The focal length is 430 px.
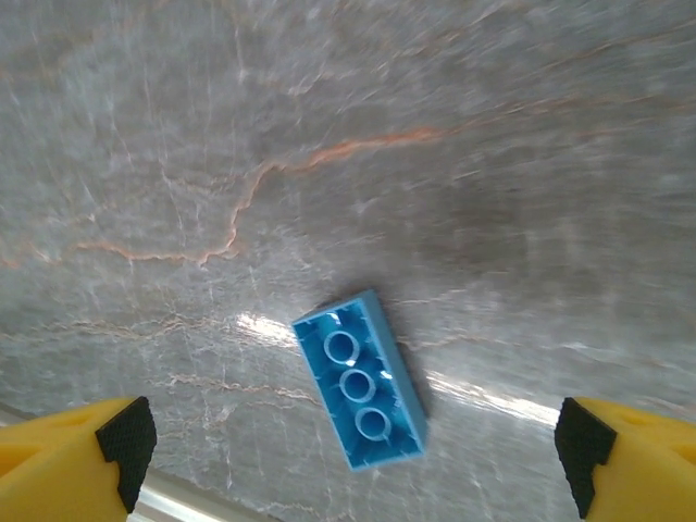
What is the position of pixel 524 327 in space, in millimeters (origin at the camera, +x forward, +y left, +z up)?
(165, -67, -27)

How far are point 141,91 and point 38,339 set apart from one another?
0.496ft

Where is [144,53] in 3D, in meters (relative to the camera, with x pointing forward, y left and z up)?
(0.198, 0.098, 0.096)

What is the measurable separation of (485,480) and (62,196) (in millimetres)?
246

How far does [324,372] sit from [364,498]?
0.071m

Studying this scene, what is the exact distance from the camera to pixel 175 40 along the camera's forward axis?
192 millimetres

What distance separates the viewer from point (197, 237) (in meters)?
0.201

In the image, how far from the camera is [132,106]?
0.203m

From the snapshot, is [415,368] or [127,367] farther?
[127,367]

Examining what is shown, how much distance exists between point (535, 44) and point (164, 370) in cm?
22.0

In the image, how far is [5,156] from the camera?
0.228m

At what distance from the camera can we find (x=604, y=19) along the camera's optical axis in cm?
14.6

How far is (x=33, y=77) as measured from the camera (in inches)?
8.54

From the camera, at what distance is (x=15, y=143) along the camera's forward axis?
225 millimetres

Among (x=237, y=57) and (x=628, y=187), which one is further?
(x=237, y=57)

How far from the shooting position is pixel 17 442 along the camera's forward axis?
70mm

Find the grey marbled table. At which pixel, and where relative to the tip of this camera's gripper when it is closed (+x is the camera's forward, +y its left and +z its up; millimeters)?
(326, 131), offset (85, 11, 88)

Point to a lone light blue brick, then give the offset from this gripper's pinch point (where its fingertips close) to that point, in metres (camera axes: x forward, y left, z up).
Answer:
(359, 394), offset (0.072, -0.002, -0.018)

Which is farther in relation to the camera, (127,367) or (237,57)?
(127,367)
